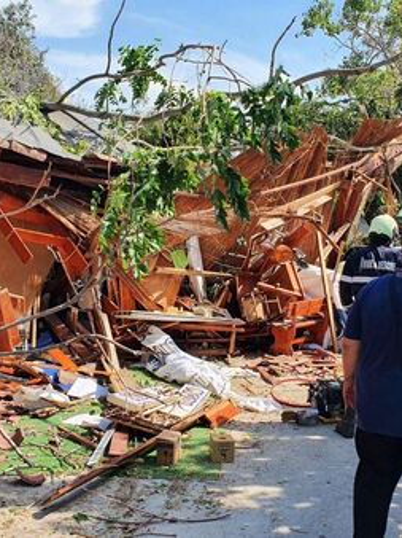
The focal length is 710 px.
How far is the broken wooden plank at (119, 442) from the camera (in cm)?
563.7
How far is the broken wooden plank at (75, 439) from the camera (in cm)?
581.6
